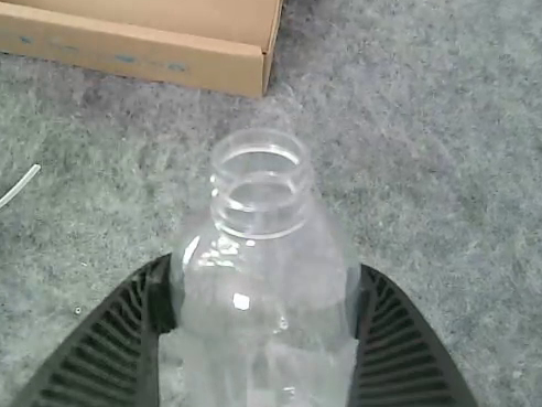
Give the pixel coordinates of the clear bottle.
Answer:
[262, 205]

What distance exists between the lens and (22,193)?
0.24 metres

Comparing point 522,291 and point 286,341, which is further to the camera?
point 522,291

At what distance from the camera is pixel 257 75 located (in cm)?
21.9

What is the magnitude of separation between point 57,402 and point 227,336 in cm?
5.6

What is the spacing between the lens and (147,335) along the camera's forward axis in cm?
10.4

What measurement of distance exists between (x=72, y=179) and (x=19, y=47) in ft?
0.22

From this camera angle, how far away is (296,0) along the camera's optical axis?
0.859 feet

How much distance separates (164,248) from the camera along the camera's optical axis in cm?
24.1

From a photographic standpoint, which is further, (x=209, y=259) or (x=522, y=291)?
(x=522, y=291)

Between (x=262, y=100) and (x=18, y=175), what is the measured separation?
12.6 centimetres

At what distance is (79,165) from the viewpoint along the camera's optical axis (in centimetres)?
24.5

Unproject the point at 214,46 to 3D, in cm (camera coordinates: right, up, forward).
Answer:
(-2.3, 6.3, 19.8)

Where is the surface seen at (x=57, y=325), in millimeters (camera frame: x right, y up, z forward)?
(-101, -58, 236)

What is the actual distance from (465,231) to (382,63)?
95 millimetres

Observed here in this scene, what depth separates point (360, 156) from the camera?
0.25 metres

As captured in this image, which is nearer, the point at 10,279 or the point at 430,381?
the point at 430,381

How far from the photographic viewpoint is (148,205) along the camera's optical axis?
0.799ft
